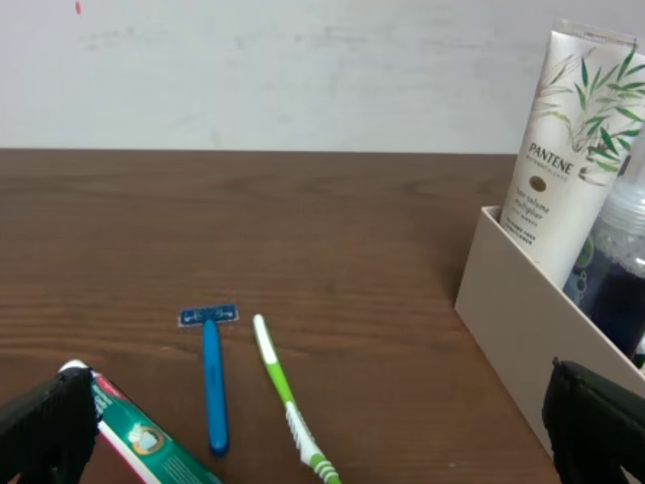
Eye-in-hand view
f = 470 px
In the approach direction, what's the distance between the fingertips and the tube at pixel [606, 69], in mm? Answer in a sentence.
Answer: Only counting the approach direction, the tube at pixel [606, 69] is forward of the fingertip plane by 176 millimetres.
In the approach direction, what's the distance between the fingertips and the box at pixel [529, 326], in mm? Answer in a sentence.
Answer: Only counting the approach direction, the box at pixel [529, 326] is forward of the fingertip plane by 150 millimetres.
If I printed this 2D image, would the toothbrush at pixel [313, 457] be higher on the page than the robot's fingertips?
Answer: No.
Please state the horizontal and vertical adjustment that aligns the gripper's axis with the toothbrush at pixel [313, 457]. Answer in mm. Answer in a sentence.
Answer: To line the gripper up with the toothbrush at pixel [313, 457] in its own frame, it should move 1 millimetre right and 148 millimetres down.
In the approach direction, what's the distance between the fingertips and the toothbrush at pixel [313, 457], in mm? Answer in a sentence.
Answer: Only counting the approach direction, the toothbrush at pixel [313, 457] is forward of the fingertip plane by 98 millimetres.
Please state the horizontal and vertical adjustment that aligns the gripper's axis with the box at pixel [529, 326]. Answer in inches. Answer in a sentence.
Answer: The in-plane displacement from the gripper axis to the box at pixel [529, 326] amounts to 5.0 inches right and 4.1 inches down.
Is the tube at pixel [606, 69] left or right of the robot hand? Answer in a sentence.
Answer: To line up with the tube at pixel [606, 69], the gripper must shift right.
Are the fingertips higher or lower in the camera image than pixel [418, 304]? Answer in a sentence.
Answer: In the camera image, the fingertips appear lower than pixel [418, 304].
